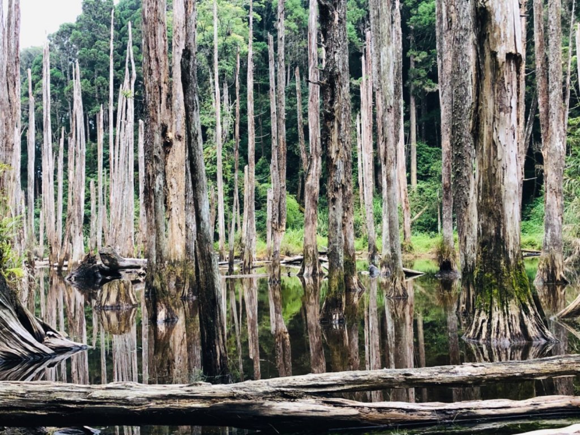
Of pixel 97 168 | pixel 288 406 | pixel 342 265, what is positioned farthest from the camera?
pixel 97 168

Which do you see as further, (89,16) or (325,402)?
(89,16)

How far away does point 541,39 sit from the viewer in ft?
45.9

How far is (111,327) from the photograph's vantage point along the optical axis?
923 cm

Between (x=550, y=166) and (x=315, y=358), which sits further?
(x=550, y=166)

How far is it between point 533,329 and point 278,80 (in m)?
15.4

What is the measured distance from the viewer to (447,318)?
8.58 meters

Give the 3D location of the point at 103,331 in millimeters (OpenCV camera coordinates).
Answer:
(-2858, 1744, 8883)

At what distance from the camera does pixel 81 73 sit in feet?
152

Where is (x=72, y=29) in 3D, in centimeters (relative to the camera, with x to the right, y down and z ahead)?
(-1879, -1620, 4991)

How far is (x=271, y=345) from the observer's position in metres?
7.03

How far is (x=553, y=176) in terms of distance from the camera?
42.5 feet

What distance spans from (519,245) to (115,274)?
58.1ft

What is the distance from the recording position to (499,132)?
21.5 feet

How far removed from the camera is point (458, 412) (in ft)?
11.8

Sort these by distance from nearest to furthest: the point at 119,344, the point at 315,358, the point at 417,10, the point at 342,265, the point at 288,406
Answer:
the point at 288,406 → the point at 315,358 → the point at 119,344 → the point at 342,265 → the point at 417,10

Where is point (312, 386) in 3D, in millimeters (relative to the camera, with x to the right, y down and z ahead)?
(146, 1098, 3768)

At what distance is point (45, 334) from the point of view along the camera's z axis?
752 centimetres

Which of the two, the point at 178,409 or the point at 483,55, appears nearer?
the point at 178,409

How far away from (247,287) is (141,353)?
849 centimetres

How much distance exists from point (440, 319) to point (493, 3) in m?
4.44

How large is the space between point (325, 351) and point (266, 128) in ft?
122

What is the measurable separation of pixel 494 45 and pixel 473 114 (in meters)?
0.80
